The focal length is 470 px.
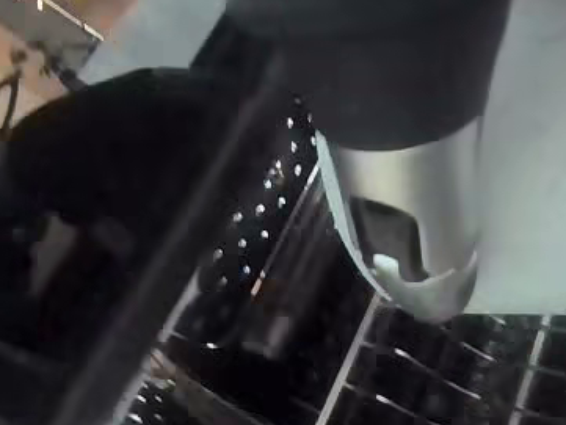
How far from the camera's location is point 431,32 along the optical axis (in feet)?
0.257

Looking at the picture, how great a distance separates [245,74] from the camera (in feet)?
0.394

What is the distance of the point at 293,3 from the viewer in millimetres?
68

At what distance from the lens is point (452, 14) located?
0.073 metres

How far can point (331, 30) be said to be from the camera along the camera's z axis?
73 mm

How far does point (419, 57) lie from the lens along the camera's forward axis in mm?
82

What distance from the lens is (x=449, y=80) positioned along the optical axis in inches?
3.28

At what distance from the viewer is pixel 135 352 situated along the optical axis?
0.365ft

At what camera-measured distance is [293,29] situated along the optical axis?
0.071m
